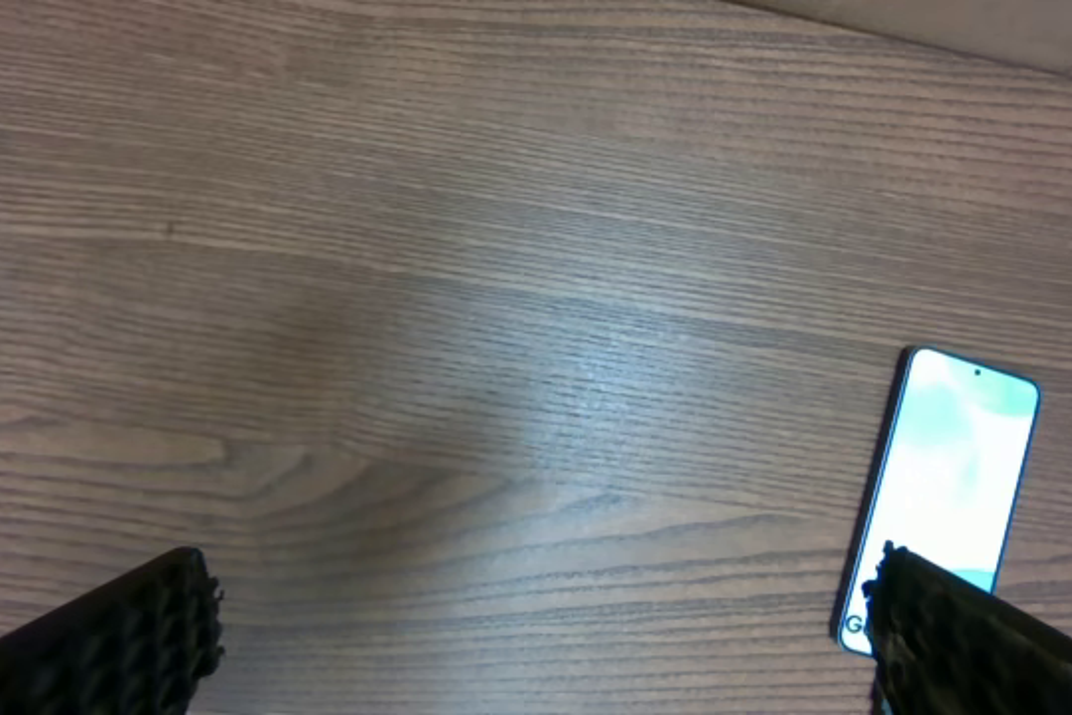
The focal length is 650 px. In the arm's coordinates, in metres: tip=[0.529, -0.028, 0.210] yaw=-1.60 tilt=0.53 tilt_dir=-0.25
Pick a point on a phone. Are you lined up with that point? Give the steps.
Phone: at (957, 429)
Going straight down, the gripper lands at: (464, 453)
Gap right in the image ≈ 0.250 m
Gap up in the image ≈ 0.013 m
Image right, in the arm's axes = (cos(yaw), sin(yaw)) = (cos(-1.60), sin(-1.60)) = (-0.029, -1.000)
Image up, in the arm's axes = (-sin(yaw), cos(yaw)) = (1.000, -0.029)
Move = gap right · image right + gap up · image up = 0.250 · (-0.029, -1.000) + 0.013 · (1.000, -0.029) = (0.006, -0.250) m
Target = tip + move = (0.529, -0.028) + (0.006, -0.250) = (0.535, -0.278) m
Distance to move = √(0.006² + (-0.250)²) = 0.250 m
Lined up (within 0.02 m)? 0.250 ≥ 0.02, so no
